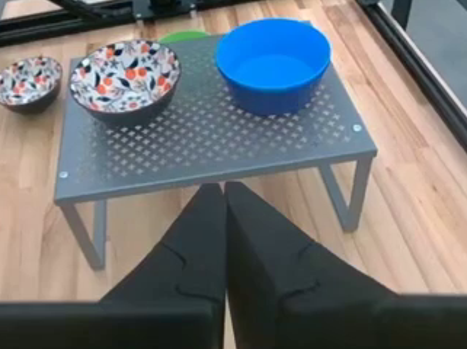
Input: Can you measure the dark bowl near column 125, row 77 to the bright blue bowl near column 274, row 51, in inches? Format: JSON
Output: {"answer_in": 6.8}
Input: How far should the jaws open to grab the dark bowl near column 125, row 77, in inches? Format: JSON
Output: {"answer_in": 4.5}
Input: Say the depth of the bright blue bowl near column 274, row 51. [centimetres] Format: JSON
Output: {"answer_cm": 54.1}
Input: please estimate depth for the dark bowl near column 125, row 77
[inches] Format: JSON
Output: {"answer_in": 21.3}
